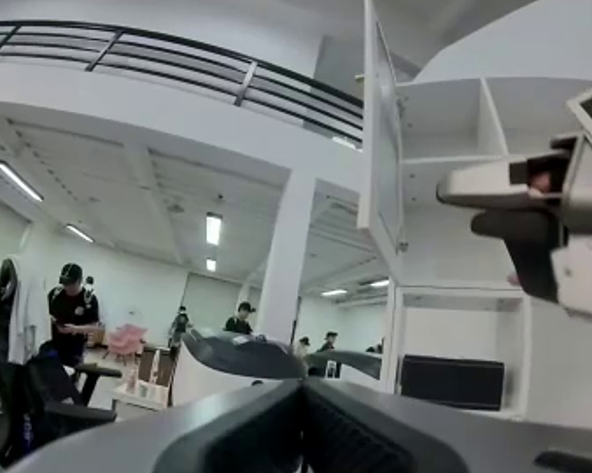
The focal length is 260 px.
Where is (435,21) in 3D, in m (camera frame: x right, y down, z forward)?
(2.149, -3.391, 3.243)

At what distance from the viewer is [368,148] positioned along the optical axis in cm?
35.3

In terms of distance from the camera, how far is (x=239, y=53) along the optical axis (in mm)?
2491

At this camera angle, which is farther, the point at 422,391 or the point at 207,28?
the point at 207,28

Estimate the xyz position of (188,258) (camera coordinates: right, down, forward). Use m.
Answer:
(-2.360, 0.465, 5.550)

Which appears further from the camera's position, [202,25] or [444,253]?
[202,25]

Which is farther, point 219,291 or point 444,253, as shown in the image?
point 219,291

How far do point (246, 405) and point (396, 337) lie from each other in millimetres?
513

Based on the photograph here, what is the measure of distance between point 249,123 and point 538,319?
88.94 inches

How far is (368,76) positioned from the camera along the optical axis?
0.412 metres

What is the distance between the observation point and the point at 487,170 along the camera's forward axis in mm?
177

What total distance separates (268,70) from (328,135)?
0.961 metres

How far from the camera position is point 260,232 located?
396.1 cm

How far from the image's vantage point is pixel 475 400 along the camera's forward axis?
40.0cm

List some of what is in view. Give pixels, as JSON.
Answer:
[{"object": "door", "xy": [380, 148]}]

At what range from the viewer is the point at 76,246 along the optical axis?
513.4 cm

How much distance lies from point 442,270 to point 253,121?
1898 millimetres

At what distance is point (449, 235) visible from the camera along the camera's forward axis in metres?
0.757
